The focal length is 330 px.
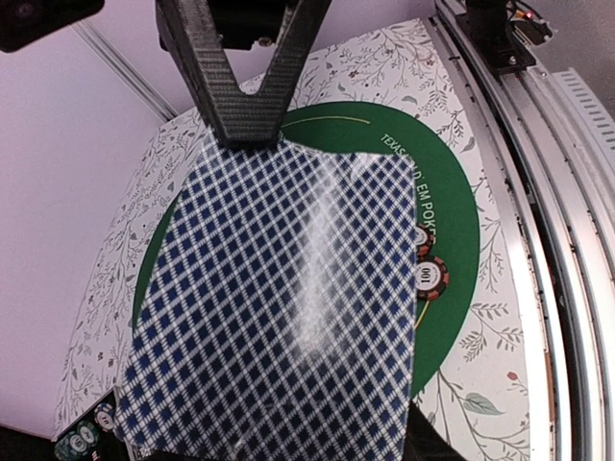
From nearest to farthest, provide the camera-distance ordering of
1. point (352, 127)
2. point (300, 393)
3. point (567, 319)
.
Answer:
point (300, 393) → point (567, 319) → point (352, 127)

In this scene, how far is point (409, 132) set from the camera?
36.8cm

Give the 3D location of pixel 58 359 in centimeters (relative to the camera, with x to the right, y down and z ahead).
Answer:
(-47.0, 25.5, 46.6)

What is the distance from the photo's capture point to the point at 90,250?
0.59 meters

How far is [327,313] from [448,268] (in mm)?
229

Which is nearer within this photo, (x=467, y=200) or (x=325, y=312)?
(x=325, y=312)

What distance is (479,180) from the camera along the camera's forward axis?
294mm

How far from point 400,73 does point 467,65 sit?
108mm

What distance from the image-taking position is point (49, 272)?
19.40 inches

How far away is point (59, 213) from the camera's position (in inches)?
20.89

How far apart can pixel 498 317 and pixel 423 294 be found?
0.07 m

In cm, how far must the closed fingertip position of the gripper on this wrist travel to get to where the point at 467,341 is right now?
18.9

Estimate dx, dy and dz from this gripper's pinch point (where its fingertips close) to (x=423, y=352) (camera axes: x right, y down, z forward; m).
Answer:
(0.095, 0.050, 0.145)

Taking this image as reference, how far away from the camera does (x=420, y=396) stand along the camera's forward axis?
0.729 ft

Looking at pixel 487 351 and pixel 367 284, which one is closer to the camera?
pixel 367 284

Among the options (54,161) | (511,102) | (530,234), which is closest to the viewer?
(530,234)

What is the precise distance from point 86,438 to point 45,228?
15.55 inches

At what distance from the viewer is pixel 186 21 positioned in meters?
0.08

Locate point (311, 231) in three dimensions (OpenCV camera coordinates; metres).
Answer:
(0.002, 0.001, 0.080)

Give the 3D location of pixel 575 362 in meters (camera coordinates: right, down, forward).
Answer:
(0.215, 0.109, 0.183)

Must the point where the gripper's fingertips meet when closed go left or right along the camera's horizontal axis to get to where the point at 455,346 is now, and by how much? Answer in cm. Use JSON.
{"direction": "right", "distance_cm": 11.9}

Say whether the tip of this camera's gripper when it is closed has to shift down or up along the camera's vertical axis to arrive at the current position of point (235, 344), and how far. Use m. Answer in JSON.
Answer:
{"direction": "up", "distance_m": 0.027}

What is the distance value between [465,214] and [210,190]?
266 millimetres

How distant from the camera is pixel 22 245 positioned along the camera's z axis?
1.470 ft

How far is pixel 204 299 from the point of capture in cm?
6.7

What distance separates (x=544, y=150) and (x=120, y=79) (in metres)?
0.90

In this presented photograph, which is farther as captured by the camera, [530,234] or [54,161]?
[54,161]
